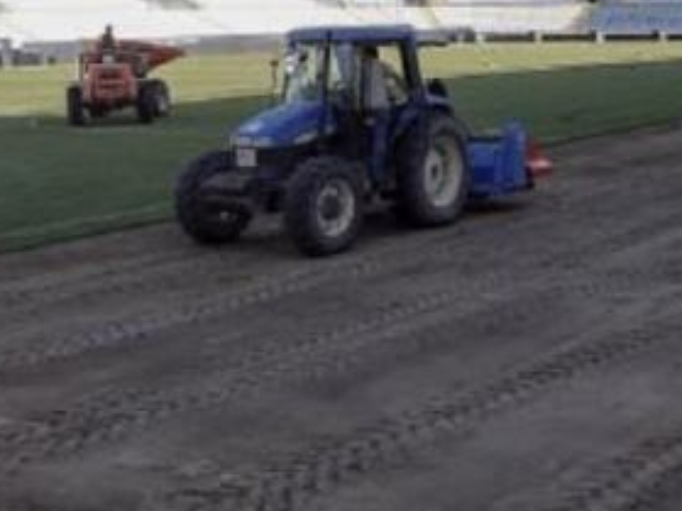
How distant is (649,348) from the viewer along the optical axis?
8368 millimetres

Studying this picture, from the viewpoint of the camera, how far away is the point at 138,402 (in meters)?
7.60

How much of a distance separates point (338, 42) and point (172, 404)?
17.5ft

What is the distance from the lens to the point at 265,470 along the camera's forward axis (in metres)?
6.43

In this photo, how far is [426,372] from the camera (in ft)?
26.2

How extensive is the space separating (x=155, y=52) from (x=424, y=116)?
48.5 ft

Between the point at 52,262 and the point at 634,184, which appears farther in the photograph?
the point at 634,184

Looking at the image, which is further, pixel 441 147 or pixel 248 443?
pixel 441 147

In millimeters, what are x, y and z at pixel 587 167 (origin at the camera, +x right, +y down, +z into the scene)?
(3237, -1152, 17407)

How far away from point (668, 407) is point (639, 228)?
5703mm

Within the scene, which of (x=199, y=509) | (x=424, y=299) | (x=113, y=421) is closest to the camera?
(x=199, y=509)

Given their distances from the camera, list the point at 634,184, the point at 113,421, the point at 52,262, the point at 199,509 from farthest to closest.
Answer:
the point at 634,184
the point at 52,262
the point at 113,421
the point at 199,509

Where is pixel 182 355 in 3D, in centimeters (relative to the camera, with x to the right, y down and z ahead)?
(-99, 63, 858)

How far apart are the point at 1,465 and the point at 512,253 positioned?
598cm

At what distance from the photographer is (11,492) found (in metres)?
6.27

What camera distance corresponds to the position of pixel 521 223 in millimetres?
13160

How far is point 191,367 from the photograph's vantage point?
327 inches

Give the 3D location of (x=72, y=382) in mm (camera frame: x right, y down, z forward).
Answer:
(-1564, 741, 8039)

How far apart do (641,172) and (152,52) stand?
12476 mm

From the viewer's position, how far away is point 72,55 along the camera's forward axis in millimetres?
54197

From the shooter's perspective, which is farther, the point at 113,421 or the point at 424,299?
the point at 424,299

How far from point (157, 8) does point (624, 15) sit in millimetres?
25207

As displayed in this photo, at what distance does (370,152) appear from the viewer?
12.3 m
